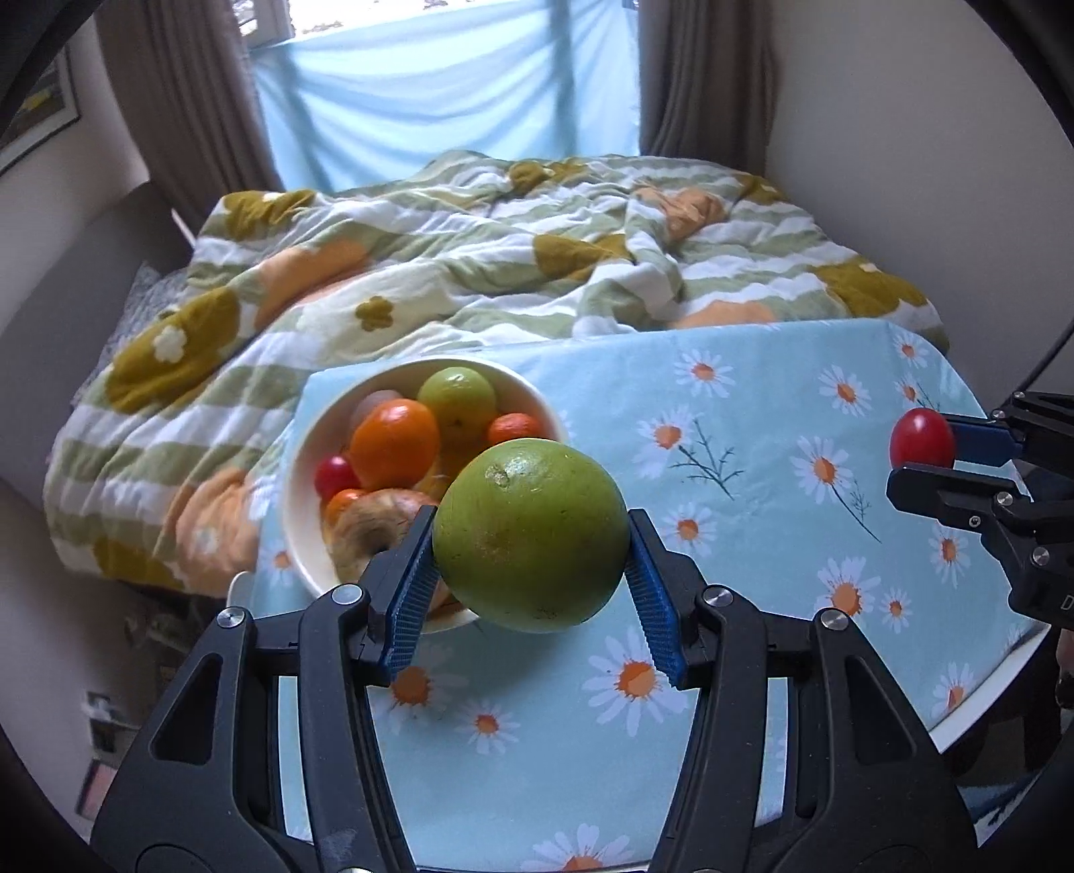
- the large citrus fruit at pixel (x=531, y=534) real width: 0.06 m
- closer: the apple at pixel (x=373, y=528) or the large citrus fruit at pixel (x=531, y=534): The large citrus fruit
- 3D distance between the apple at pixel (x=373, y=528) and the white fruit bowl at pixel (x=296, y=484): 0.12 m
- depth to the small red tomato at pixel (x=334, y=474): 0.28 m
